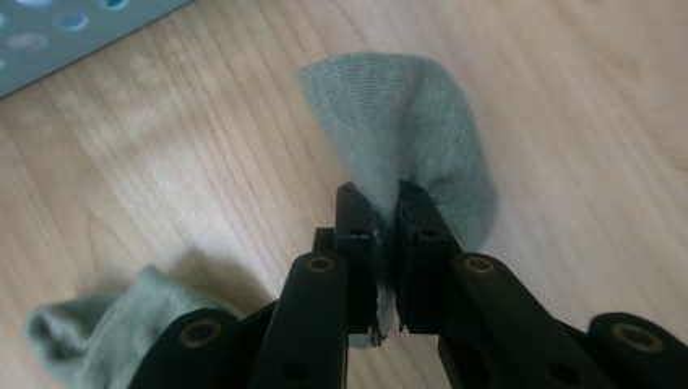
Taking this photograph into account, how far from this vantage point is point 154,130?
13.6cm

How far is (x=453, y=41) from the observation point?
0.145 metres

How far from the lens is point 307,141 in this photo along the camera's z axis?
0.140 metres

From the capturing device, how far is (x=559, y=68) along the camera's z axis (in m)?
0.148

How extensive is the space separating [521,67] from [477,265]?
11.2cm

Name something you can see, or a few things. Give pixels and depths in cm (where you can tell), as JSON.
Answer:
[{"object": "green sock", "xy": [414, 138]}, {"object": "table", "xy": [584, 96], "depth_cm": 14.9}]

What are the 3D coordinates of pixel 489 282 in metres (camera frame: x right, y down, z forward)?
(0.027, 0.017, 0.066)

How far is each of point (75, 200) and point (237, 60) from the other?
0.082 metres

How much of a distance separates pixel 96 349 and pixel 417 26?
156 millimetres

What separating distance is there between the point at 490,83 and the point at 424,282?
0.105 meters

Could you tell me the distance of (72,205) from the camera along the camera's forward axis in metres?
0.133

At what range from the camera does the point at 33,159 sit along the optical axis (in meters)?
0.133

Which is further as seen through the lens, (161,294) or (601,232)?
(601,232)

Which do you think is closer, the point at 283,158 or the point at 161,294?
the point at 161,294

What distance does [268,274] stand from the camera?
0.454 ft

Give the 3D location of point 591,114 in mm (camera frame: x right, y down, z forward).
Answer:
(106, -34, 149)

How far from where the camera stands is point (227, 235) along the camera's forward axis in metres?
0.137
